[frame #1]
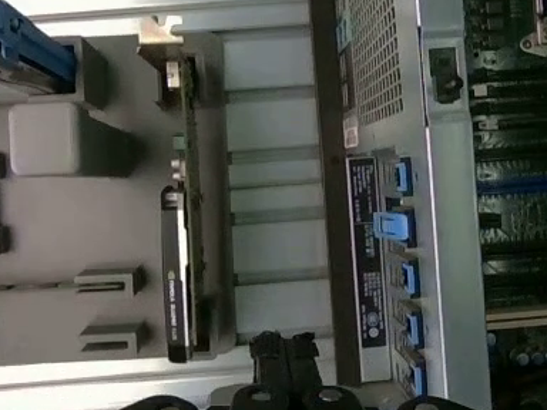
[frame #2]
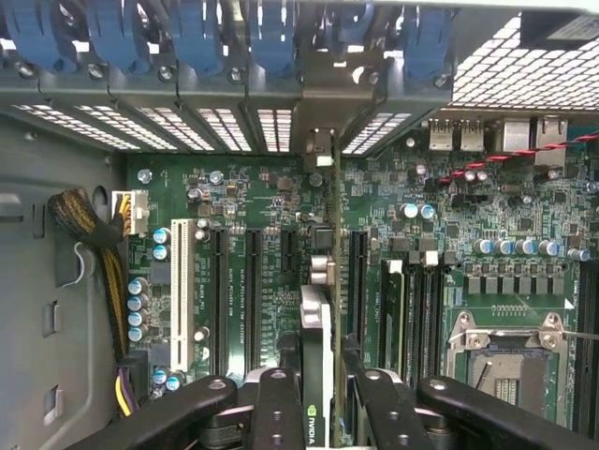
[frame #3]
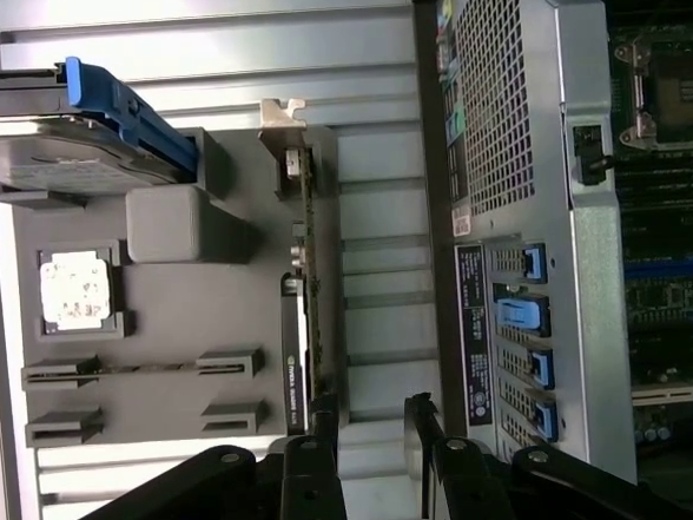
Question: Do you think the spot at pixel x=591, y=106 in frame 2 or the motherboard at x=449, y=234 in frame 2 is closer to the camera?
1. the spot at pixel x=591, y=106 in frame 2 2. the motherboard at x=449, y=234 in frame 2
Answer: 1

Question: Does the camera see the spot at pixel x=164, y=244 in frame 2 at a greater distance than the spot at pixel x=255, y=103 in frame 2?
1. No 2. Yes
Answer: 2

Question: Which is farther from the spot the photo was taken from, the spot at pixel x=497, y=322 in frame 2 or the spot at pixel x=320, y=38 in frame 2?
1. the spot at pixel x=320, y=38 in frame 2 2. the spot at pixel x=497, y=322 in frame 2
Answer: 2

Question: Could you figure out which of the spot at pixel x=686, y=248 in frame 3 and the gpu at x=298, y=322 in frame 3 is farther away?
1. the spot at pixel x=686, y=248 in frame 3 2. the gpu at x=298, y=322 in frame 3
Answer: 1

